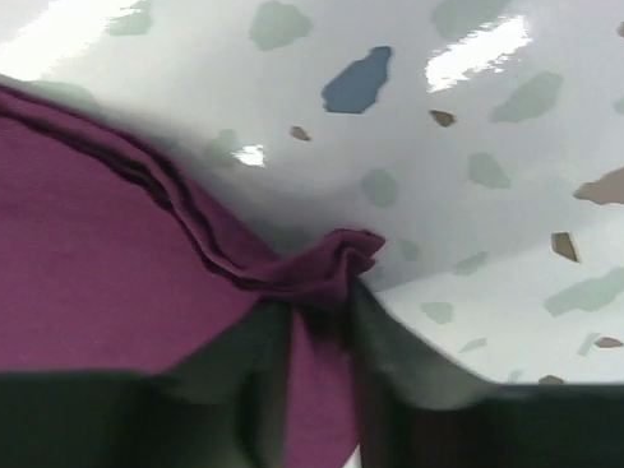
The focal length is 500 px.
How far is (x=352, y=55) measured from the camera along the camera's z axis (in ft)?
0.37

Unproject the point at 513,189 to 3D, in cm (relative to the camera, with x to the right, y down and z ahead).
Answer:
(5.2, -1.2, 12.8)

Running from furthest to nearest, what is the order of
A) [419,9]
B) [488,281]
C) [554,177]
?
[488,281]
[554,177]
[419,9]

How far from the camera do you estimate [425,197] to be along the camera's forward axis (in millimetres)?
131

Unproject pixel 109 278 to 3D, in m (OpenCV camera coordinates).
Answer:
(-0.061, 0.013, 0.152)

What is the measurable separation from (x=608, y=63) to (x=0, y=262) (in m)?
0.17

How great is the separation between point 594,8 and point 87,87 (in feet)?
0.38

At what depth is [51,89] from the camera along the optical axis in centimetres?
12.1

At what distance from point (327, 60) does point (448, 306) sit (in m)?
0.08

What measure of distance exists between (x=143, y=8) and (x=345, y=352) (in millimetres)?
112

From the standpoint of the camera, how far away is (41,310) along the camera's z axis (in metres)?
0.16

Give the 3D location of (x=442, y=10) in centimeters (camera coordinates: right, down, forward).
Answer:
(2.8, -4.7, 10.5)

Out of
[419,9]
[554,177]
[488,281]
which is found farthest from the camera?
[488,281]

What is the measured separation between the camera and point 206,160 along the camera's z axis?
12.9 cm

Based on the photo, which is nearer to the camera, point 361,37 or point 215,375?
point 215,375

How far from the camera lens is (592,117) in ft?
0.38

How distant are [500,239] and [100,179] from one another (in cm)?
10.9

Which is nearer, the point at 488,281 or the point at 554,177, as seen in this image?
the point at 554,177

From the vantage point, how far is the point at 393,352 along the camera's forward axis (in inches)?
3.48

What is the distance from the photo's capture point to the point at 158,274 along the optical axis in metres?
0.15

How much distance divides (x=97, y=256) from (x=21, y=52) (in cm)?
5.8

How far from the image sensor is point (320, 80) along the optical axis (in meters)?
0.12

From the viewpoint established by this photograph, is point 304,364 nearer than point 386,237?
No
